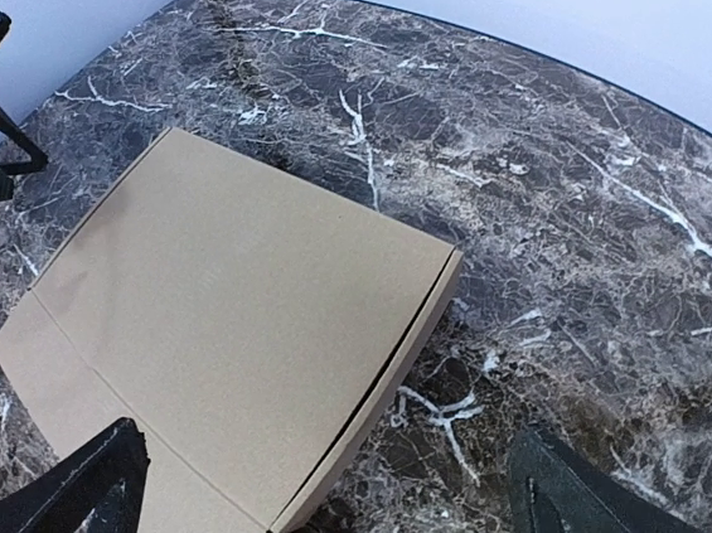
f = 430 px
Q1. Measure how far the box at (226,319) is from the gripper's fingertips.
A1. The gap is 15.5 cm.

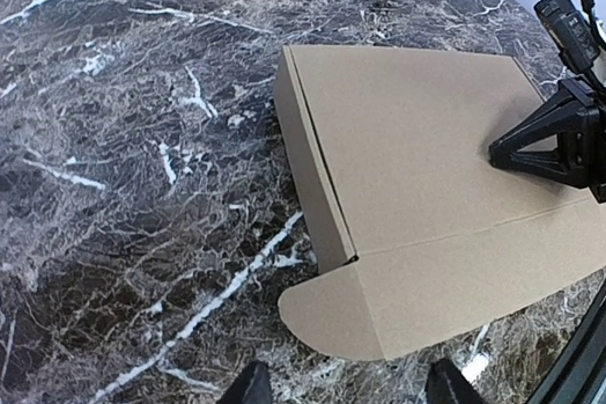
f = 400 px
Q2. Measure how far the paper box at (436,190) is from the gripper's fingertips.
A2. The gap is 18.6 cm.

